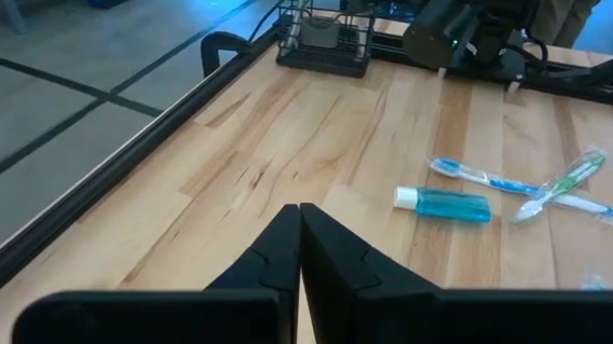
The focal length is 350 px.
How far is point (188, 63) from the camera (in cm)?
239.4
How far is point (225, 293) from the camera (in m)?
0.04
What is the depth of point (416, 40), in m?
0.40
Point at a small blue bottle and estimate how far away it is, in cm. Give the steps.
Pixel: (434, 203)
Opposite edges: (395, 198), (489, 209)
Apparent size = √((489 − 395)² + (209 − 198)²) = 95 px
Actual size ≈ 9.0 cm
Distance = focal length × actual size / apparent size = 350 × 9.0 / 95 = 33.2 cm
